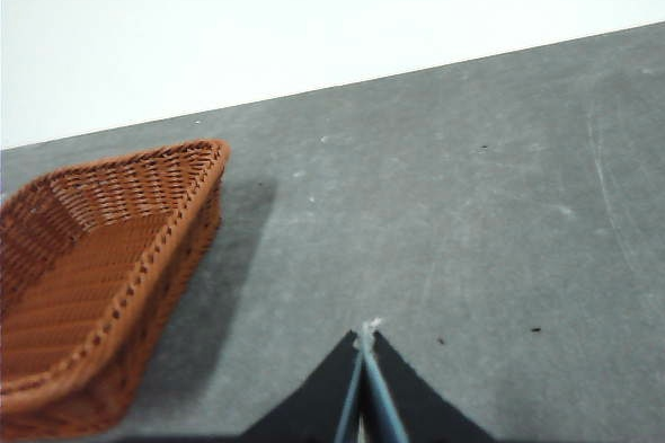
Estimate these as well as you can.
### Measure the gap from the fingertips to the basket at (103, 267). I need it in millimetres. Answer in a sentence.
Right now, the basket at (103, 267) is 359 millimetres from the gripper tips.

